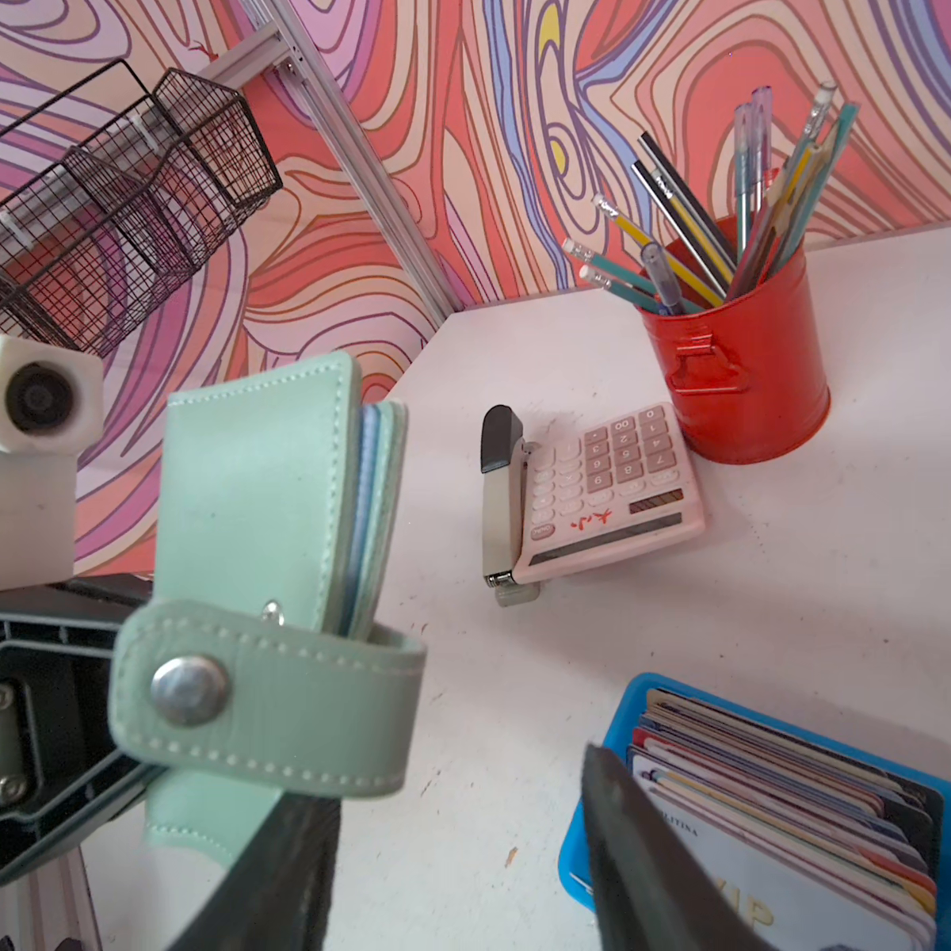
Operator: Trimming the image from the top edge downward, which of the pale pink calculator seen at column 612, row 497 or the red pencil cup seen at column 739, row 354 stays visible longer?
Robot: The pale pink calculator.
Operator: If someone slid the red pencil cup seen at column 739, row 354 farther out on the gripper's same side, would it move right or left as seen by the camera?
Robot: Right.
